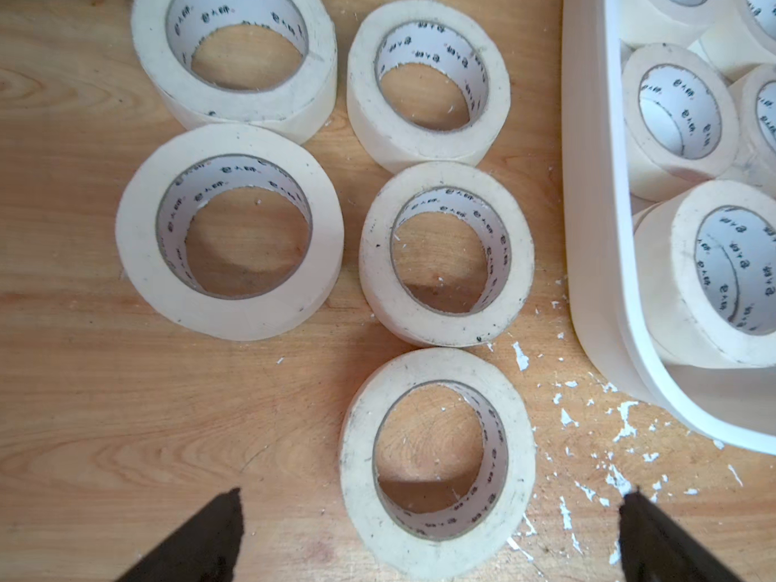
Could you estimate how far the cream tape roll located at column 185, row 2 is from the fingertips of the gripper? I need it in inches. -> 11.2 in
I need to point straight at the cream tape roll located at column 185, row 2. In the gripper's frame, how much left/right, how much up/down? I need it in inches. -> left by 5.5 in / up by 5.2 in
